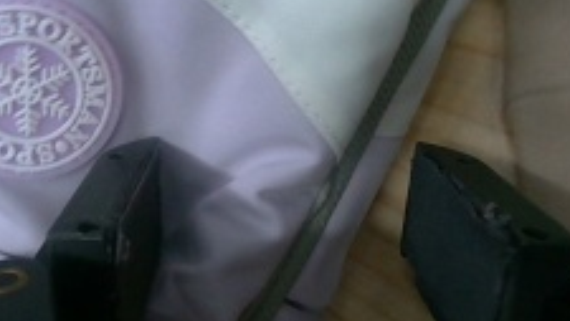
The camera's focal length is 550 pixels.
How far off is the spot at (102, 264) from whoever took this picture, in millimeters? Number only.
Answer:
65
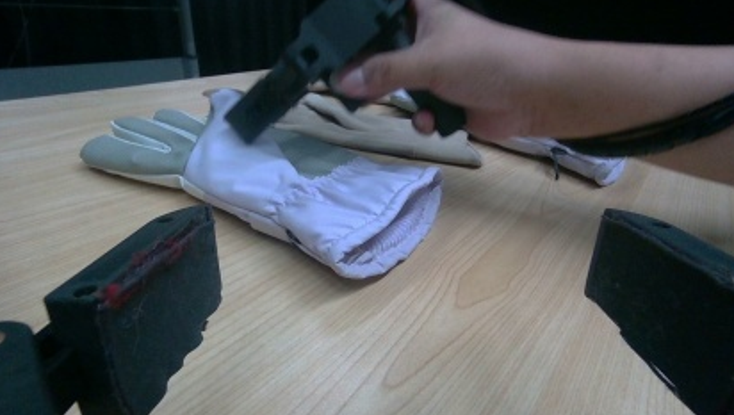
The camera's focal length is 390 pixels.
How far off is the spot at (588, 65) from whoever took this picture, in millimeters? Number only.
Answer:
209
